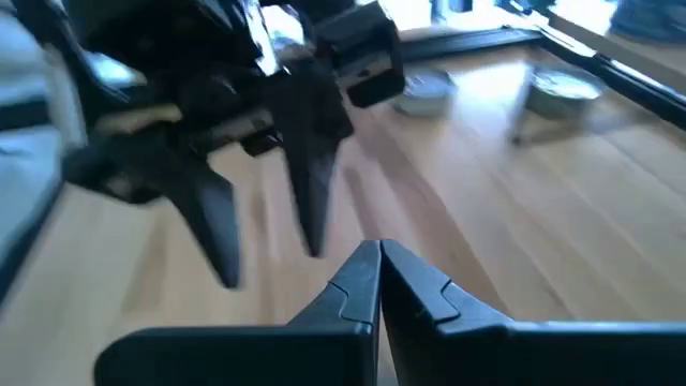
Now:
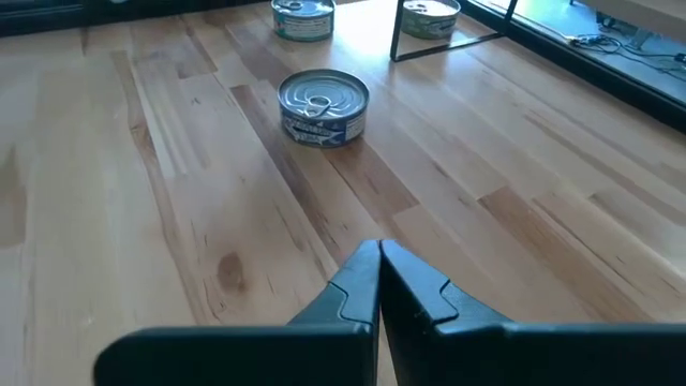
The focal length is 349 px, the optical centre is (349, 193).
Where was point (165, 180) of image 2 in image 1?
[271, 264]
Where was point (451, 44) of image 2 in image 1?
[587, 127]
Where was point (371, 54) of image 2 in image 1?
[488, 136]
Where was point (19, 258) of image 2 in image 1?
[152, 323]
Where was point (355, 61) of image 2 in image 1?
[469, 144]
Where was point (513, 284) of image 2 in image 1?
out of view
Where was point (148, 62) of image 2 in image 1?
hidden
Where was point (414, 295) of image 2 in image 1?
on the gripper
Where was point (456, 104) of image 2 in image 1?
[583, 210]
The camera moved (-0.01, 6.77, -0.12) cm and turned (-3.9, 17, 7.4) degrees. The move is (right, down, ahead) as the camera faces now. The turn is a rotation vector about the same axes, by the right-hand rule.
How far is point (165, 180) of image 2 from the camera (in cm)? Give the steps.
Same point in image 1: (271, 264)
Lens distortion: small
Corrected for the turn = (271, 264) rotated by (3.9, -17, -7.4) degrees = (163, 264)
Shift in y = 264 - 180 = 84 px
Pixels from centre = 264 - 193 = 71 px
Depth = (focal length × move down - pixels from centre × move ahead) / shift = (349 × 6.77 - 71 × (-0.12)) / 84 = (2362.73 - (-8.52)) / 84 = 2371.25 / 84 = 28.2 cm
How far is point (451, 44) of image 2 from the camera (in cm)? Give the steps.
Same point in image 1: (587, 127)
Lens distortion: small
Corrected for the turn = (587, 127) rotated by (3.9, -17, -7.4) degrees = (450, 92)
Shift in y = 92 - 44 = 48 px
Pixels from centre = 92 - 193 = -101 px
Depth = (focal length × move down - pixels from centre × move ahead) / shift = (349 × 6.77 - (-101) × (-0.12)) / 48 = (2362.73 - 12.12) / 48 = 2350.61 / 48 = 49.0 cm
